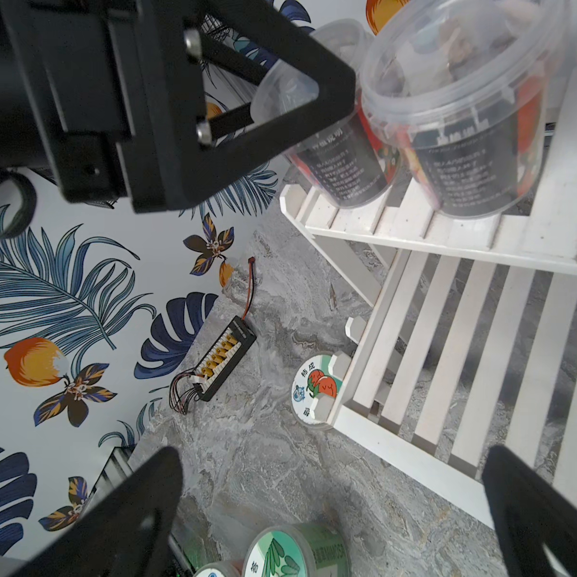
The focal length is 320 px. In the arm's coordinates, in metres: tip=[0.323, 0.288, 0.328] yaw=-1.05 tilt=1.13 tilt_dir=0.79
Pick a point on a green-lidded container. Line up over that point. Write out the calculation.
Green-lidded container: pixel (304, 549)
Spot straight below the gripper: (458, 496)
Error right in the image: about -0.168 m
Error up in the image: about -0.037 m
Image right, in the arm's axes = (cos(yaw), sin(yaw)) = (cos(-1.05), sin(-1.05)) = (0.498, -0.867)
Image up, in the arm's axes = (-sin(yaw), cos(yaw)) = (0.867, 0.498)
Move = error right * image right + error up * image up = -0.168 * (0.498, -0.867) + (-0.037) * (0.867, 0.498) = (-0.116, 0.127) m
Goal = tip + move = (0.323, 0.288) + (-0.116, 0.127) = (0.207, 0.415) m
Distance to move = sqrt((-0.116)^2 + 0.127^2) = 0.172 m
Lined up to begin with (within 0.02 m)? 0.172 >= 0.02, so no
